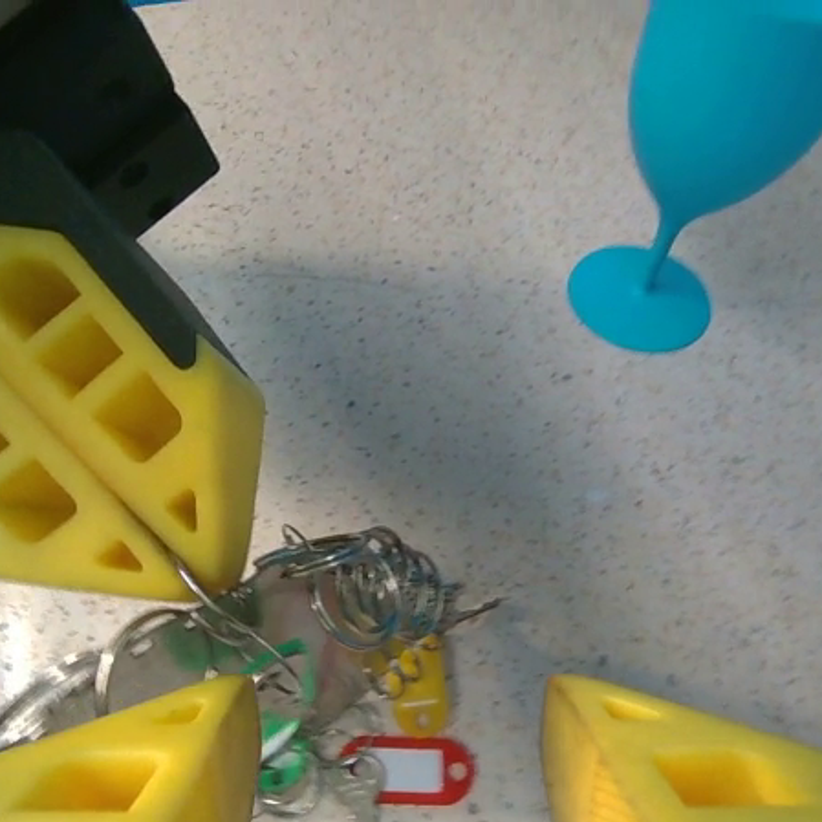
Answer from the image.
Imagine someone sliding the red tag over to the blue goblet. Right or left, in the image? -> Right.
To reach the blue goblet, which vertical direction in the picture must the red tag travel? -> Up.
